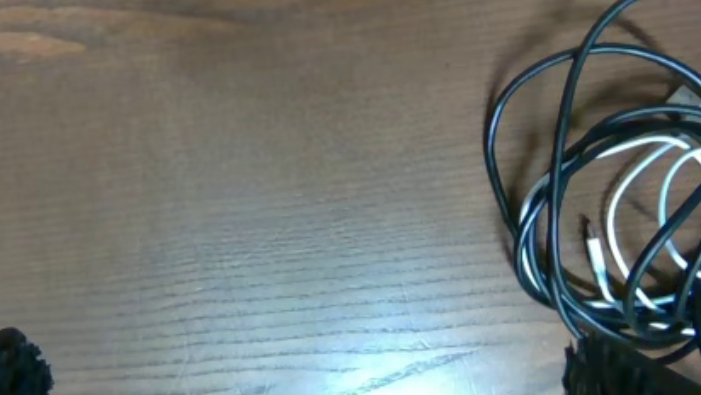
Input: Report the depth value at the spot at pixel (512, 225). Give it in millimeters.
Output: 285 mm
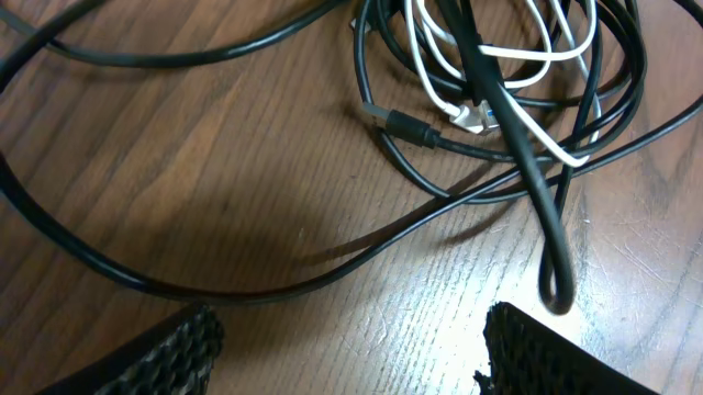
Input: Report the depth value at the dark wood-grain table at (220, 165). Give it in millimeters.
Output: 161 mm
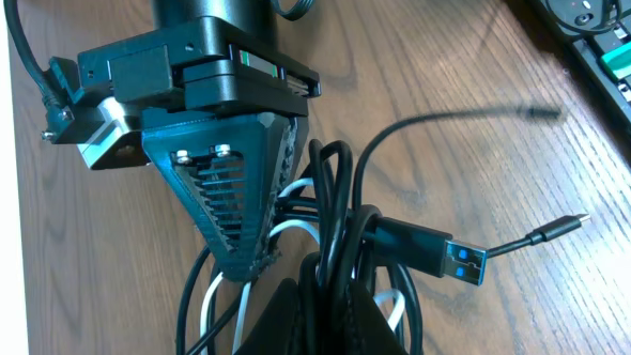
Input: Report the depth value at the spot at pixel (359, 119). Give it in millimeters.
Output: 350 mm
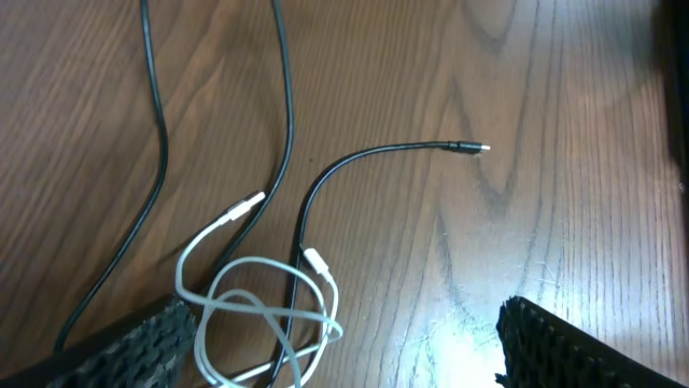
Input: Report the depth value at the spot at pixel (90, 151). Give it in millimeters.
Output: 238 mm
